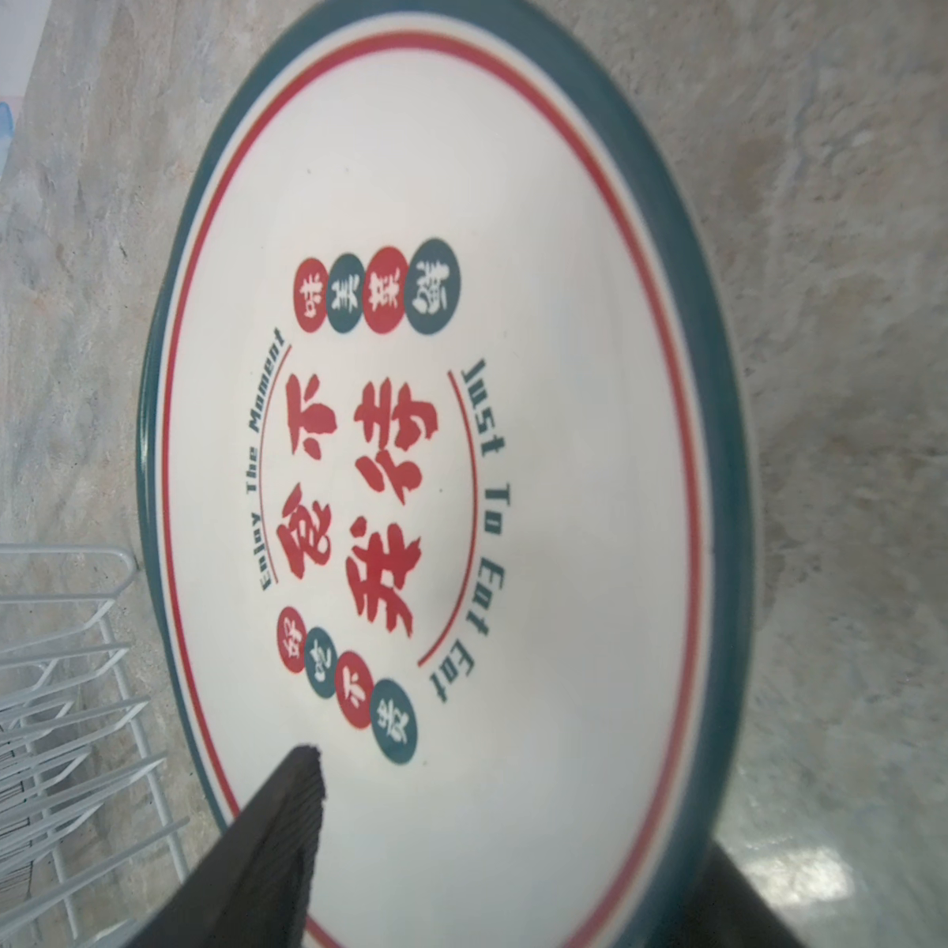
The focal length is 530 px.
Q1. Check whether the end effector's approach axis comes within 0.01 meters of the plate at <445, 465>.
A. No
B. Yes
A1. A.

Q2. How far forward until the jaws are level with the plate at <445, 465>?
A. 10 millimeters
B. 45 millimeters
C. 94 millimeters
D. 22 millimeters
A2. B.

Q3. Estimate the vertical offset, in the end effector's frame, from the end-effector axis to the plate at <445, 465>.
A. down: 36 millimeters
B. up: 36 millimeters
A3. B.

